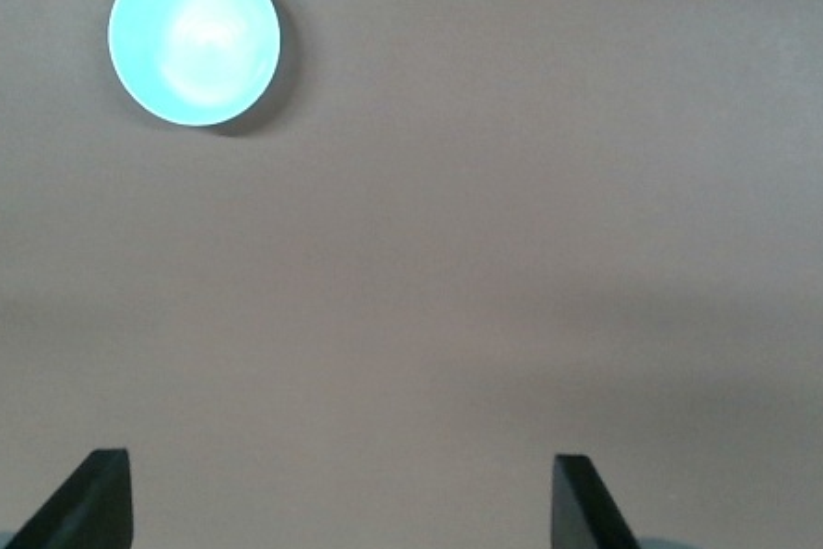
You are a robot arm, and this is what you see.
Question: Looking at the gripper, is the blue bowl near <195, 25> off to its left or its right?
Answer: left

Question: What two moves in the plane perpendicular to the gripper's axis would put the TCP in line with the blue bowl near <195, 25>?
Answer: left 13.4 centimeters, up 15.2 centimeters

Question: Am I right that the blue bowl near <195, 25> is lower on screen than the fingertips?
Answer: no

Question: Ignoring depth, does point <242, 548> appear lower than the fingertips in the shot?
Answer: yes

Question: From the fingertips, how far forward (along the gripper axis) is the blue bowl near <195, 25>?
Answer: approximately 38.9 centimeters

